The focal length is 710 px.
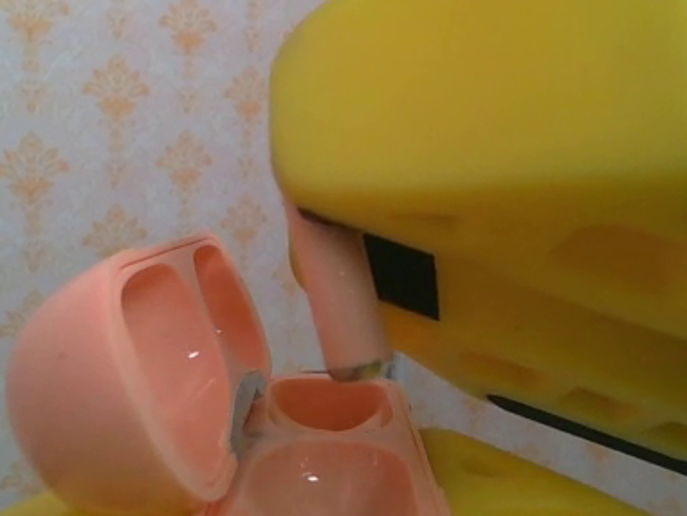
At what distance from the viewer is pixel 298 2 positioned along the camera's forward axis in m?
0.691

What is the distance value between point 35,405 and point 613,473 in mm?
744

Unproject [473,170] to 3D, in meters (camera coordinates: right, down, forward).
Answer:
(0.008, -0.006, 0.046)

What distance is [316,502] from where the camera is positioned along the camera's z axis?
69 millimetres

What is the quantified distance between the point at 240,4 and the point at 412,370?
467mm

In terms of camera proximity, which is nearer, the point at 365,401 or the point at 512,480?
the point at 512,480

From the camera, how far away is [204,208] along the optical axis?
2.155ft

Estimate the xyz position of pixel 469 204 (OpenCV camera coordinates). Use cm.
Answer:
(0.8, -0.4, 4.7)

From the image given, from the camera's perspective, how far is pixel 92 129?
556 millimetres

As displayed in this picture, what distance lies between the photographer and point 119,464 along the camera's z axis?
0.057 meters

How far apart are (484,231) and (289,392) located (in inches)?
2.07

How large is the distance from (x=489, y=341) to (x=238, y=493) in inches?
1.15

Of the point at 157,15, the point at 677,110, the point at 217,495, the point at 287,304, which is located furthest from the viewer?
the point at 287,304

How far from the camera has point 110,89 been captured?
0.560 meters

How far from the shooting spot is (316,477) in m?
0.072

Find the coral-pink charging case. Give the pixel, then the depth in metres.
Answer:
(320,504), 0.069 metres

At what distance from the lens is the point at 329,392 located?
0.321 ft

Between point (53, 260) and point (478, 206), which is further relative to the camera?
point (53, 260)
